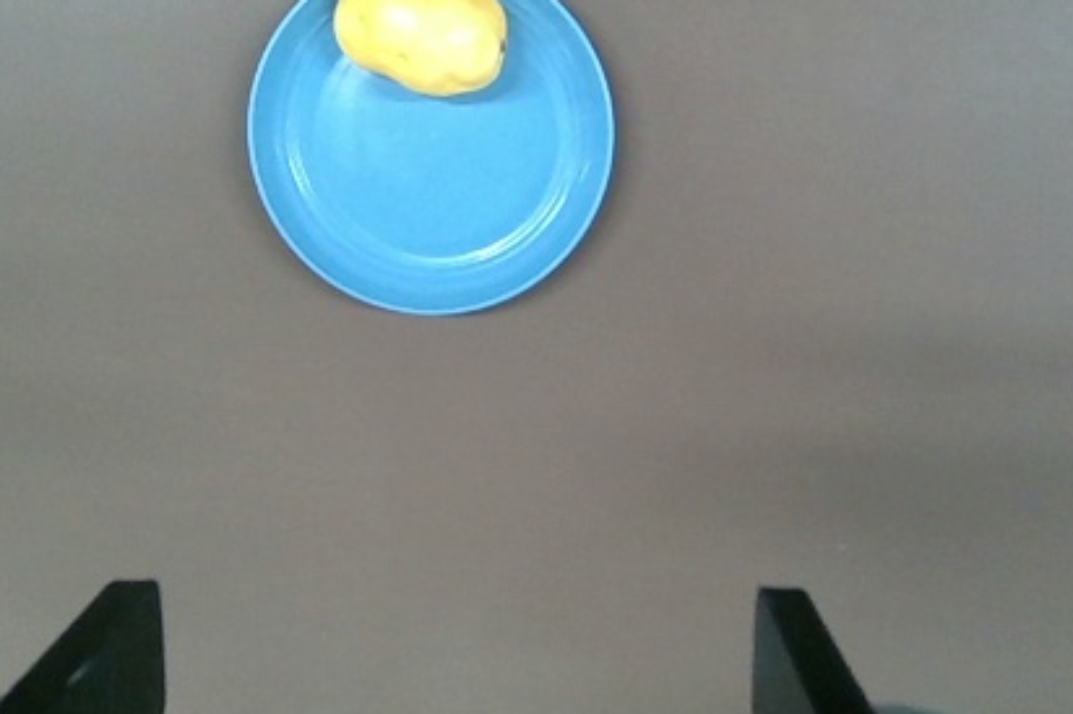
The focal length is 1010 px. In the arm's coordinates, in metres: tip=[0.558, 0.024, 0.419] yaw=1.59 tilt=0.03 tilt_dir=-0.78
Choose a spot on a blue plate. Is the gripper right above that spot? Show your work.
Blue plate: at (428, 204)
Spot straight below the gripper: (522, 250)
Offset right in the image: about -0.054 m
Offset up in the image: about 0.025 m
Image right, in the arm's axes = (cos(yaw), sin(yaw)) = (cos(1.59), sin(1.59)) = (-0.019, 1.000)
Image up, in the arm's axes = (-sin(yaw), cos(yaw)) = (-1.000, -0.019)
Move = offset right * image right + offset up * image up = -0.054 * (-0.019, 1.000) + 0.025 * (-1.000, -0.019) = (-0.024, -0.054) m
Target = tip + move = (0.558, 0.024) + (-0.024, -0.054) = (0.534, -0.030) m
Length of the move = sqrt((-0.024)^2 + (-0.054)^2) = 0.059 m
Lined up (within 0.02 m)? 0.059 >= 0.02, so no
